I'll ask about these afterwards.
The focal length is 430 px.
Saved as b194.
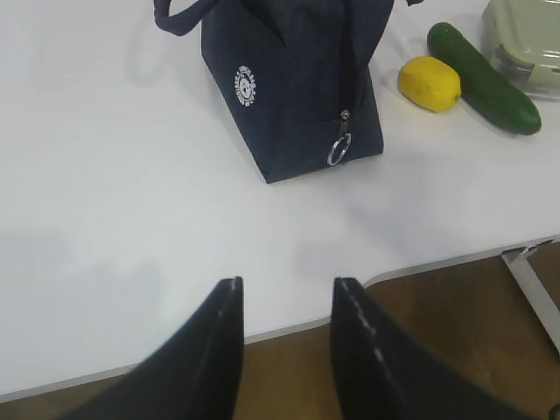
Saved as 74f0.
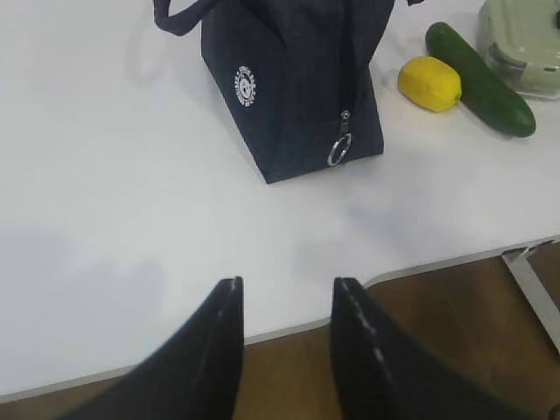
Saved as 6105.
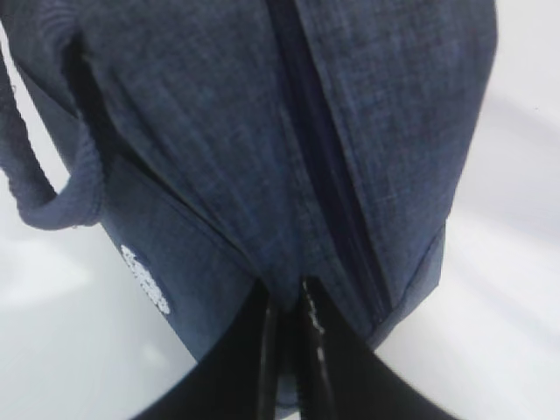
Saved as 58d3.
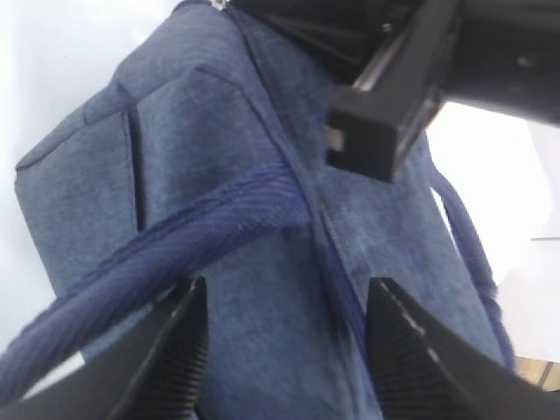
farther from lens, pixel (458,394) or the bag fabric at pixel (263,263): bag fabric at pixel (263,263)
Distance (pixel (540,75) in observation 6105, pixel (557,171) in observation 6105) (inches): 4.7
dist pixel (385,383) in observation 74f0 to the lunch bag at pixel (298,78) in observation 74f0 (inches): 10.6
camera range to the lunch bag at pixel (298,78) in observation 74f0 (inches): 12.3
